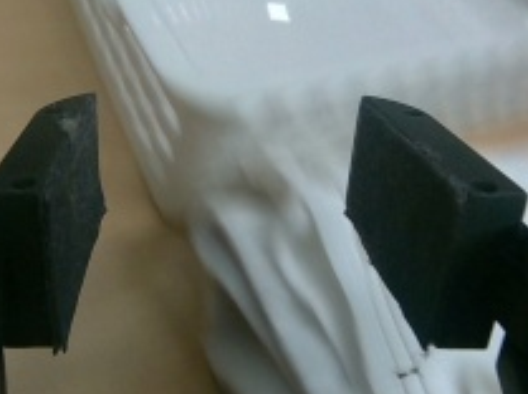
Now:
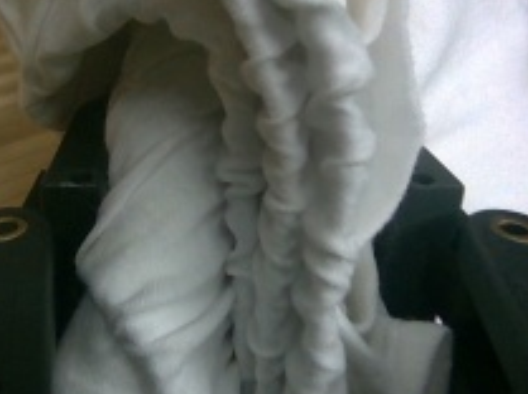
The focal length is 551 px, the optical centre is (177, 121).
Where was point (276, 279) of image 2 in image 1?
out of view
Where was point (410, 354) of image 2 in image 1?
out of view
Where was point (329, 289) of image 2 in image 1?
out of view
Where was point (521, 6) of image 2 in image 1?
out of view
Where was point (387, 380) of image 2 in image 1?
out of view
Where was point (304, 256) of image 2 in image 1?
out of view
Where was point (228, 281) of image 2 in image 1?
out of view
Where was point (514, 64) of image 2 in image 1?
out of view
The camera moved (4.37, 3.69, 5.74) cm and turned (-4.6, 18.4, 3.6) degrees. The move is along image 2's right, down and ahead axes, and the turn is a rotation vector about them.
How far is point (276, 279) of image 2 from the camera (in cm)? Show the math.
Same point in image 1: out of view, so can't triangulate
Depth by eye: about 6.8 cm
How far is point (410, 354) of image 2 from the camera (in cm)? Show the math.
Same point in image 1: out of view, so can't triangulate
Depth by eye: about 6.7 cm
